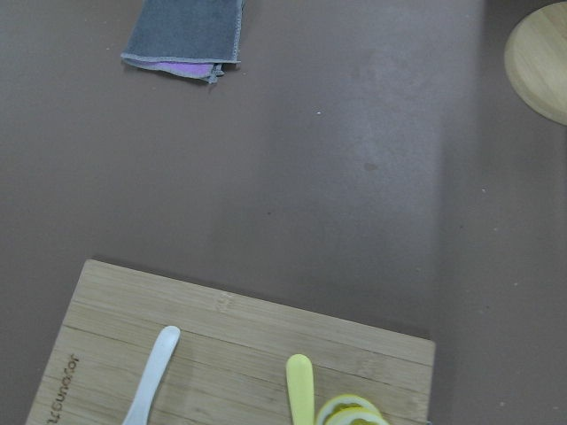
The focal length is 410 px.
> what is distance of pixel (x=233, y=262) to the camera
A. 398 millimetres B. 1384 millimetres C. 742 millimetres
A
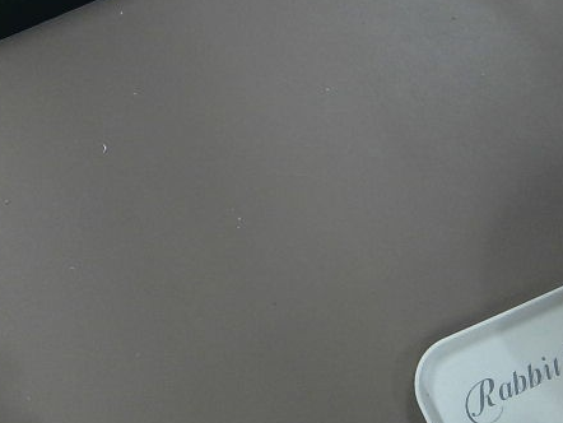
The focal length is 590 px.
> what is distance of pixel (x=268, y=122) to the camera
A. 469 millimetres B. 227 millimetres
A
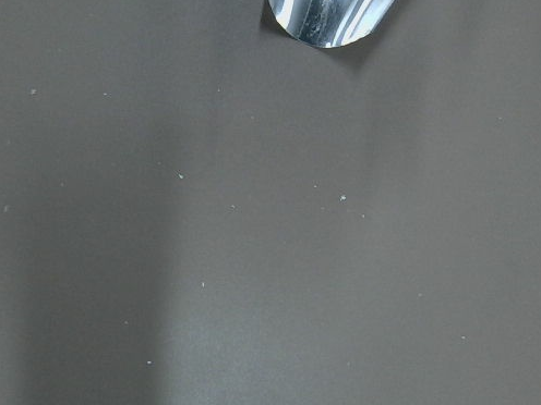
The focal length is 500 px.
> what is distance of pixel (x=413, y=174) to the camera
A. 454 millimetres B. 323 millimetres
B
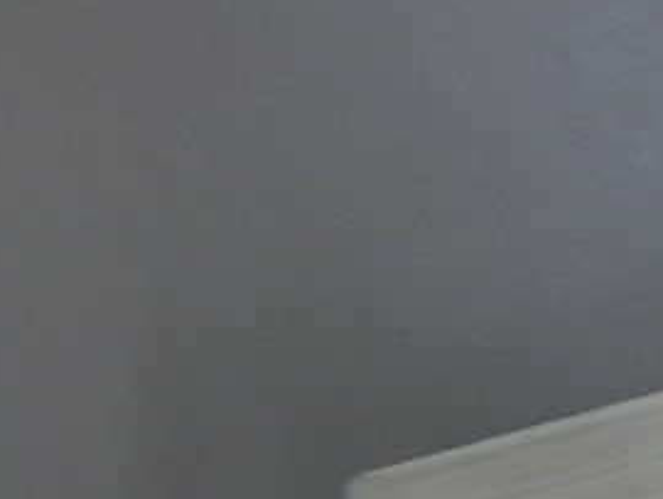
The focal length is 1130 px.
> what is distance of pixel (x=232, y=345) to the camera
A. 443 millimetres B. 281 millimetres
B
